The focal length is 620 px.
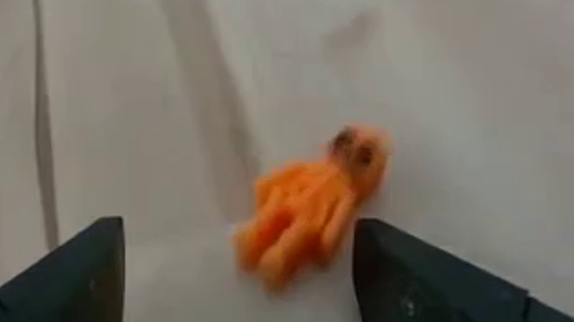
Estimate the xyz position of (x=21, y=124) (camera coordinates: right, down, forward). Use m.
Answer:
(-0.061, -0.008, 0.134)

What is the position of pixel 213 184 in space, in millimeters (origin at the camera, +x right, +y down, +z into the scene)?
(-15, 5, 126)

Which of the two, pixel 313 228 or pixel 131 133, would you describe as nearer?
pixel 313 228

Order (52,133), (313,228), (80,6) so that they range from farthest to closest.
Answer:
(80,6) → (52,133) → (313,228)

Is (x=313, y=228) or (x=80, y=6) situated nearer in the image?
(x=313, y=228)

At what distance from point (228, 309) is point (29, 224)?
0.04 metres

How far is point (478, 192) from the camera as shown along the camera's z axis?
0.414 feet

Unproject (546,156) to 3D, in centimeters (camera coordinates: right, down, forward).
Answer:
(5.0, -0.1, 13.1)

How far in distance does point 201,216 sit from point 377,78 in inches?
2.06

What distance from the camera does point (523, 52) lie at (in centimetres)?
14.8

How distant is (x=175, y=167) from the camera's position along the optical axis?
128 mm

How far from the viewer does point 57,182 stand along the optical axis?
12.5 centimetres

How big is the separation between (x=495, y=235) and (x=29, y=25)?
121mm

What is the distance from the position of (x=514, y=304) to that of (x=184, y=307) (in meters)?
0.06

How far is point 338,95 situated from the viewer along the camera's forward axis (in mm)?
140

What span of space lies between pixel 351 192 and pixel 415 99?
35 mm

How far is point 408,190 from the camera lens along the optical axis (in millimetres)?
126

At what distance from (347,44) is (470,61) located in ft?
0.09

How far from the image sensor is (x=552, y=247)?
4.72 inches

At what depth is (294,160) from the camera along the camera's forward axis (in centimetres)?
13.0

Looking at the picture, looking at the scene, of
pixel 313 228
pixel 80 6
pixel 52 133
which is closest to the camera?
pixel 313 228

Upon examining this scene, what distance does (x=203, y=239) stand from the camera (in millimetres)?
119
